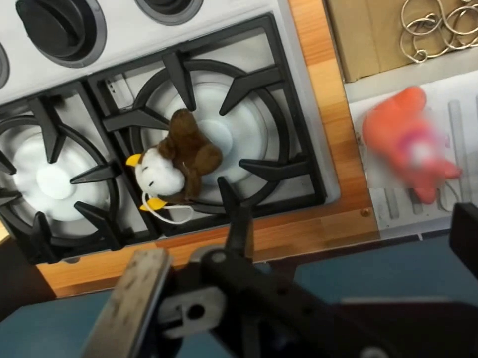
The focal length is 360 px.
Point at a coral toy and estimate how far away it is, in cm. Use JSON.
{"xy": [398, 129], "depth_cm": 24.1}
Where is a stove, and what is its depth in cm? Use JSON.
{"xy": [124, 45], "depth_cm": 24.3}
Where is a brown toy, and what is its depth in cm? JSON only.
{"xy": [188, 149], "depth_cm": 23.8}
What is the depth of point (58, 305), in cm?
29.8
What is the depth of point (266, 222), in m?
0.305
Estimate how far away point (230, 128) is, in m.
0.254
